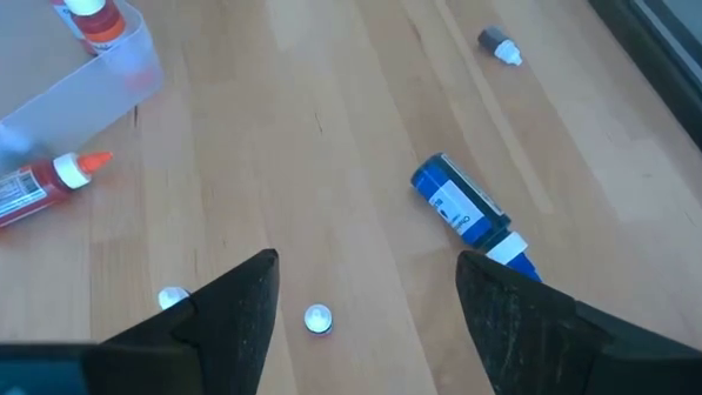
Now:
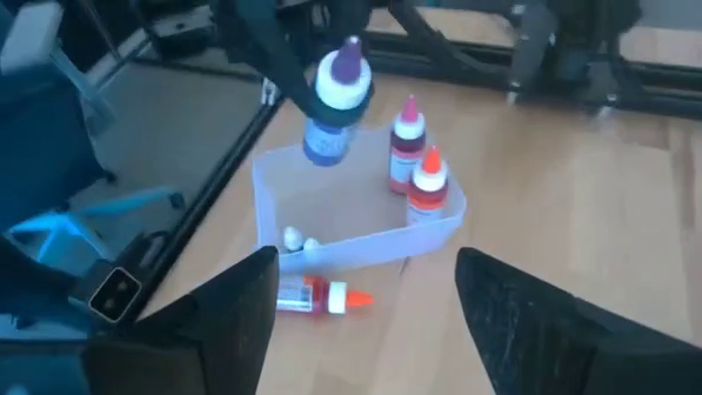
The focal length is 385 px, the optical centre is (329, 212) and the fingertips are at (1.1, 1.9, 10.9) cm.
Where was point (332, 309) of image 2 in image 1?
[71, 185]
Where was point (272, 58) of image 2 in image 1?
out of view
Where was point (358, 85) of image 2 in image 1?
out of view
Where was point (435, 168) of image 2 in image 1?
out of view
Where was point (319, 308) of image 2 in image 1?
[55, 190]
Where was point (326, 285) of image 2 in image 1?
[48, 163]
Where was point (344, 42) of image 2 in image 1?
out of view
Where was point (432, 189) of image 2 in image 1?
[93, 12]
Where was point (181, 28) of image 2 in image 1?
out of view
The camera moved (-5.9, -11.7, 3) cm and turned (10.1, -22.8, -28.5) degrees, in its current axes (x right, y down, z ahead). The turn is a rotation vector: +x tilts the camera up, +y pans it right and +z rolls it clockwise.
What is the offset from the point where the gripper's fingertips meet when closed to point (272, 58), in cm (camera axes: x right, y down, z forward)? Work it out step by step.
In image 1: out of view, so can't triangulate
Depth by eye ≈ 21.2 cm
Right of the camera = (x - centre x) × depth / focal length = (272 - 329) × 21.2 / 385 = -3.1 cm
Down from the camera = (y - centre y) × depth / focal length = (58 - 212) × 21.2 / 385 = -8.5 cm
Offset = (right, down, depth) - fingertips = (-3.1, -8.5, 21.2) - (1.1, 1.9, 10.9) = (-4.2, -10.4, 10.3) cm
Between the fingers? no
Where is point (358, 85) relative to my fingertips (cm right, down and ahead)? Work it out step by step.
In image 1: out of view, so can't triangulate
Depth by eye ≈ 19.4 cm
Right of the camera = (x - centre x) × depth / focal length = (358 - 329) × 19.4 / 385 = 1.5 cm
Down from the camera = (y - centre y) × depth / focal length = (85 - 212) × 19.4 / 385 = -6.4 cm
Offset = (right, down, depth) - fingertips = (1.5, -6.4, 19.4) - (1.1, 1.9, 10.9) = (0.4, -8.3, 8.5) cm
Between the fingers? no
